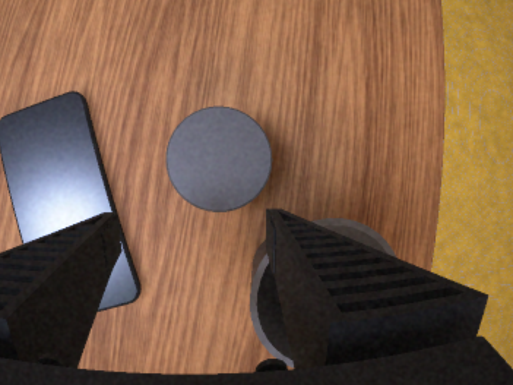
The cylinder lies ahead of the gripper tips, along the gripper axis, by 74 mm.
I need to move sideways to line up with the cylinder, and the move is 10 mm to the right.
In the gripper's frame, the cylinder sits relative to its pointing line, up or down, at 9 mm up.
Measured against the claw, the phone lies left.
